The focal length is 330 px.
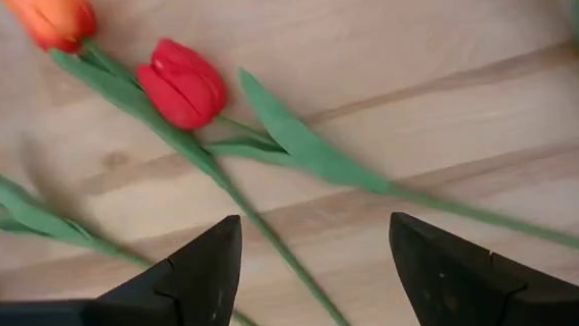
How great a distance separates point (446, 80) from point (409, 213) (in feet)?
0.252

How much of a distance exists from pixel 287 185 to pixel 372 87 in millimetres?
75

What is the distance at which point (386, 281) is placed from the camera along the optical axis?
0.206 meters

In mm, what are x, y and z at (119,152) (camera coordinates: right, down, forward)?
(-111, -7, 211)

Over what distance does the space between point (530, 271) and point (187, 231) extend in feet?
0.630

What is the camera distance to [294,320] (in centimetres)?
22.1

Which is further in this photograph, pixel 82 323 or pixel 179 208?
pixel 179 208

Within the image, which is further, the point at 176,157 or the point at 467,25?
the point at 176,157

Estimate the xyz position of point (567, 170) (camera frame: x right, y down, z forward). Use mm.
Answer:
(150, 4, 179)

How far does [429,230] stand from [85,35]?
19.9cm

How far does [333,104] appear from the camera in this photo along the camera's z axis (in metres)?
0.187

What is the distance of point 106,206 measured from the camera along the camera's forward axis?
8.69 inches

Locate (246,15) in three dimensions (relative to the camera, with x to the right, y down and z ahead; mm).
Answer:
(-24, -82, 183)

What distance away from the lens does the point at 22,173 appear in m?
0.224

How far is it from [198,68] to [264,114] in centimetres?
4.2

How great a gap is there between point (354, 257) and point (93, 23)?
204 millimetres

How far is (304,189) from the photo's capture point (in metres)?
0.200

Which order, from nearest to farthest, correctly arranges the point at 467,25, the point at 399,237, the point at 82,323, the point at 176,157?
the point at 82,323
the point at 399,237
the point at 467,25
the point at 176,157

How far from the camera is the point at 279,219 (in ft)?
0.677

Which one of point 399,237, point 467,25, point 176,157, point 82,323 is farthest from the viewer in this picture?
point 176,157

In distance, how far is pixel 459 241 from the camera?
0.080 meters

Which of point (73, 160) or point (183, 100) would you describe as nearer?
point (183, 100)

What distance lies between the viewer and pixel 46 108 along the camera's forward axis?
0.691ft
